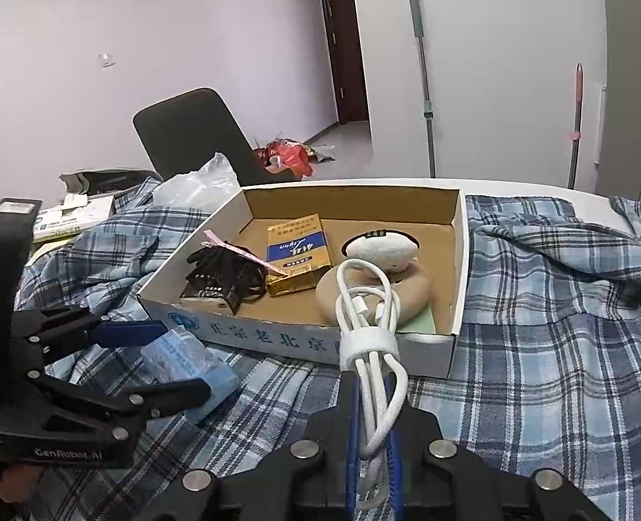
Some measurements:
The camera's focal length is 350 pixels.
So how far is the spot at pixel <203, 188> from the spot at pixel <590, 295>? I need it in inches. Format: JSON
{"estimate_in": 18.0}

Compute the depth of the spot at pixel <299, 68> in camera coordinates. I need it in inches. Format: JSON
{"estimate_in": 125.9}

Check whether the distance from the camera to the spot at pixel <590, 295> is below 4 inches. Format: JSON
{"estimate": false}

